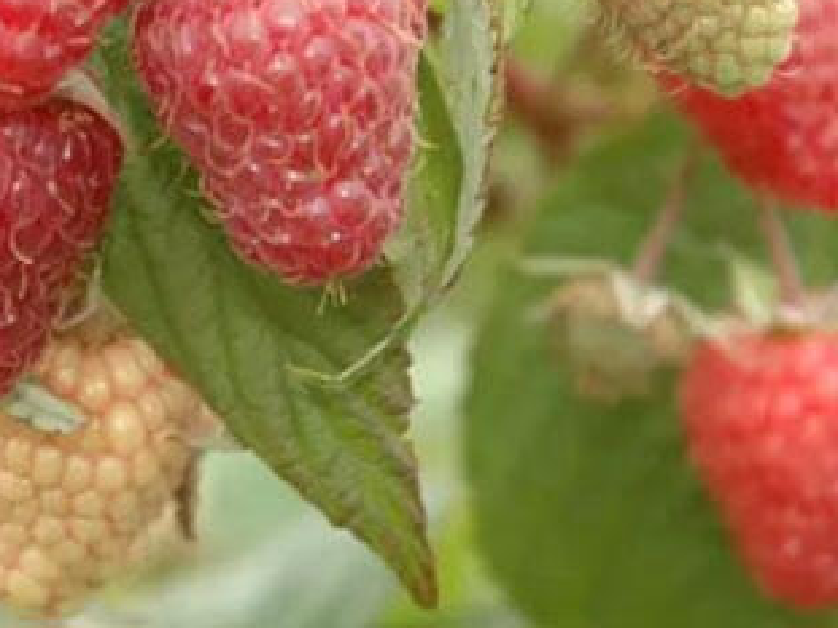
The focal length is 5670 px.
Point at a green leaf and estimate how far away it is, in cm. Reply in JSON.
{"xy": [268, 351], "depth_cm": 36.6}
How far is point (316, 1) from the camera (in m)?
0.348
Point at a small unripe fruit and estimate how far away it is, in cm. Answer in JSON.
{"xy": [71, 475], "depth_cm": 37.5}
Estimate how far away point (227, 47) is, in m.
0.346
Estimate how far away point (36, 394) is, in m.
0.371
